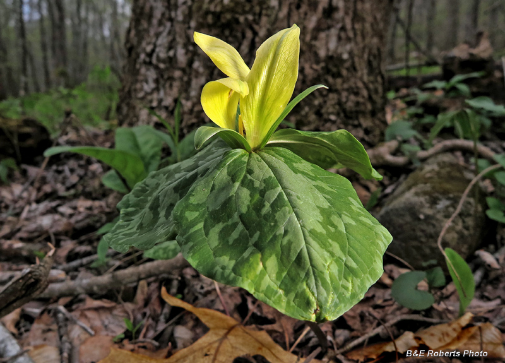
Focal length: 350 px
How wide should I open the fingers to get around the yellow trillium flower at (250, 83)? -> 5.7 cm
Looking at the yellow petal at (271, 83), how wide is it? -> 2.4 cm
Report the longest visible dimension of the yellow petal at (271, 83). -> 6.4 cm
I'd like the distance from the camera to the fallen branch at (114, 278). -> 29.9 cm
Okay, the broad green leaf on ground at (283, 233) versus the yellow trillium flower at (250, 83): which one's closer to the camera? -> The broad green leaf on ground
